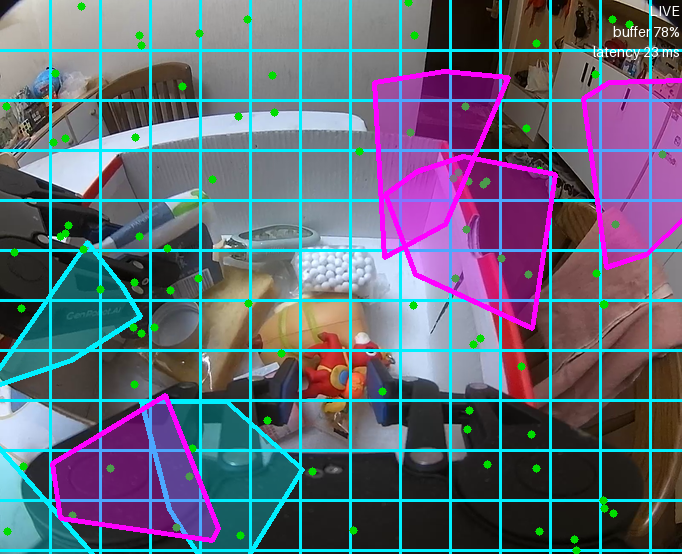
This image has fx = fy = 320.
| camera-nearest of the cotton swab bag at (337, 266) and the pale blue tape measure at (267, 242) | cotton swab bag |
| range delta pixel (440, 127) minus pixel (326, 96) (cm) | 103 |
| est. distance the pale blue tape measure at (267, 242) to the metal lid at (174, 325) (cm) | 9 |
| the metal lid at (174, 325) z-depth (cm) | 19 |
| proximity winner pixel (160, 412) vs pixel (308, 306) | pixel (160, 412) |
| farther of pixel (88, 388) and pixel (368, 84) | pixel (368, 84) |
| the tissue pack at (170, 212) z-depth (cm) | 18 |
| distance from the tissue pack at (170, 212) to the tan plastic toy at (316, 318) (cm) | 12 |
